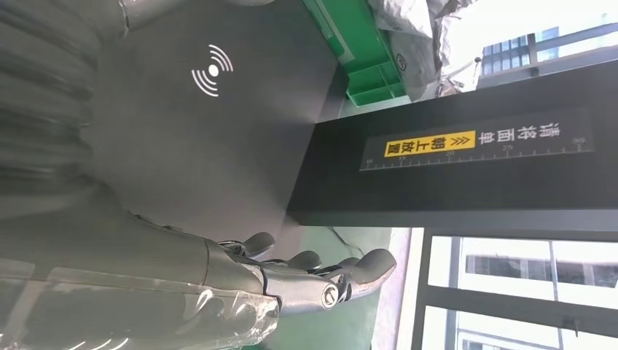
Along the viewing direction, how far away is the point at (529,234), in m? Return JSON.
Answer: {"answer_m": 2.969}
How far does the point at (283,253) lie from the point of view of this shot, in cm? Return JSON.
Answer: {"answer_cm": 38.9}
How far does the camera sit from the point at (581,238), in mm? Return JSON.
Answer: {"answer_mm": 2765}
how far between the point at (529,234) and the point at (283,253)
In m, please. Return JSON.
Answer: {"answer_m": 3.386}
